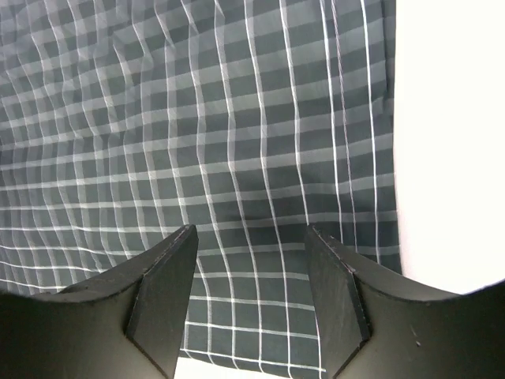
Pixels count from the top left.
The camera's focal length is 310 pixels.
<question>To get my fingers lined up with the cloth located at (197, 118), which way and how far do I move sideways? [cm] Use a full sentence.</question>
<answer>The lateral shift required before the jaws line up with the cloth located at (197, 118) is 3.0 cm left.</answer>
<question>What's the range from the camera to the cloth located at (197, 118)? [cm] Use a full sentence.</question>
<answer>The cloth located at (197, 118) lies at roughly 17.6 cm from the camera.</answer>
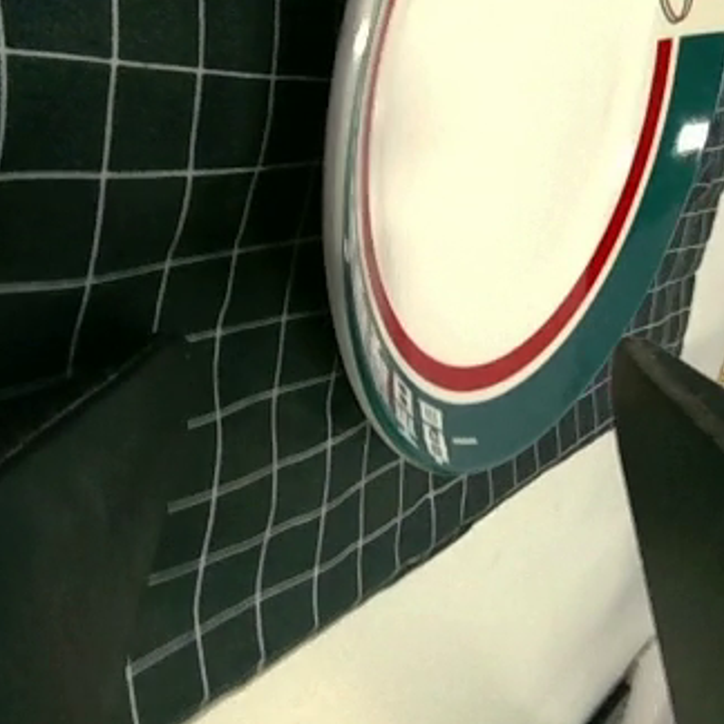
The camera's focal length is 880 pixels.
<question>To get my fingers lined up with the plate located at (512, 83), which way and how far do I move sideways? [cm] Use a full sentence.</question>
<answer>The lateral shift required before the jaws line up with the plate located at (512, 83) is 2.4 cm right.</answer>
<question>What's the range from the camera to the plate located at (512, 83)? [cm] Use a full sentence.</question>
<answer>The plate located at (512, 83) lies at roughly 21.3 cm from the camera.</answer>
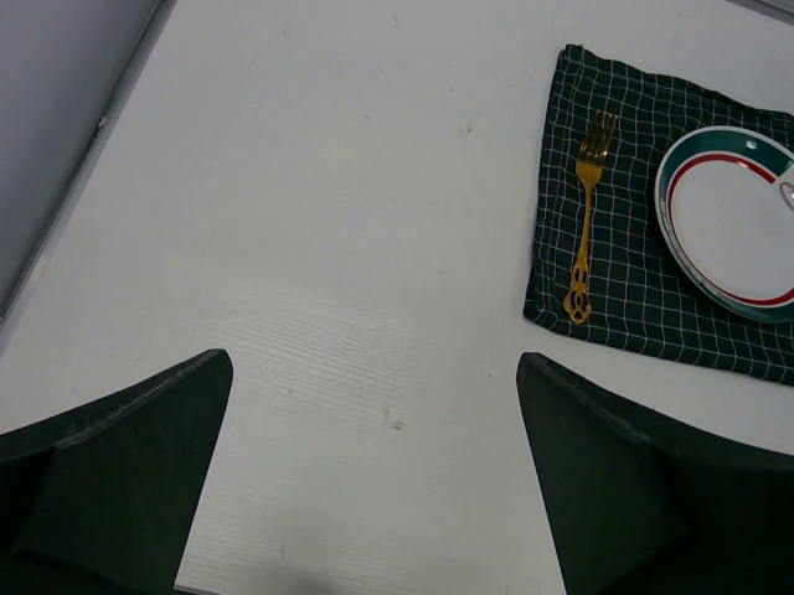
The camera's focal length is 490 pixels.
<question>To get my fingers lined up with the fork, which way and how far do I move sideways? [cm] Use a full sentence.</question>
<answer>The lateral shift required before the jaws line up with the fork is 17.8 cm right.</answer>
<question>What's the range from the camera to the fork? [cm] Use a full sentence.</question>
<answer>The fork lies at roughly 43.1 cm from the camera.</answer>
